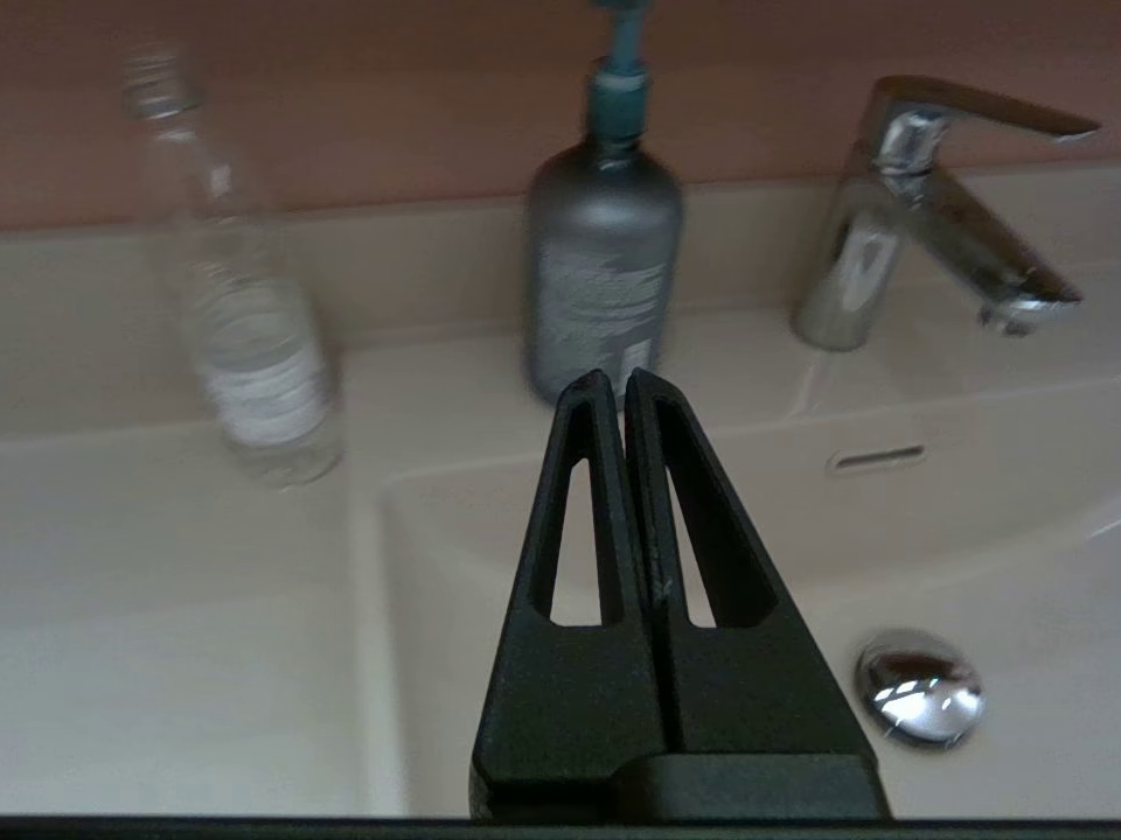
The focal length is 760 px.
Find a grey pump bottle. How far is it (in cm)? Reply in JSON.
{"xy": [604, 194], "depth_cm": 33.3}
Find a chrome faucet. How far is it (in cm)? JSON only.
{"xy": [900, 194], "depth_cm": 38.0}
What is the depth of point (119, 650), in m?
0.381
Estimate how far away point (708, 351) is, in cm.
46.8
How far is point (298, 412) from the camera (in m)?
0.423
